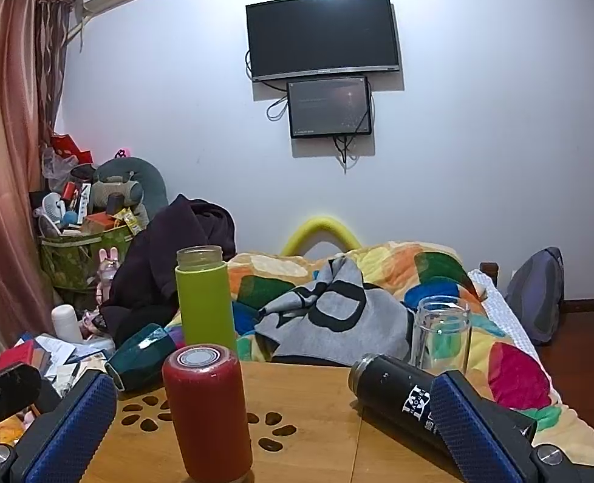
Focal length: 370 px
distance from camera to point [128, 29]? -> Roughly 1.92 m
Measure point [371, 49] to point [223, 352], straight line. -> Roughly 1.79 m
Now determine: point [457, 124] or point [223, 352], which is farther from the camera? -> Point [457, 124]
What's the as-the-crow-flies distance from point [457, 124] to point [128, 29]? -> Roughly 2.00 m
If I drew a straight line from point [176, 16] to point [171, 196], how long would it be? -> Roughly 1.11 m
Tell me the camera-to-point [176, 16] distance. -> Roughly 1.86 m
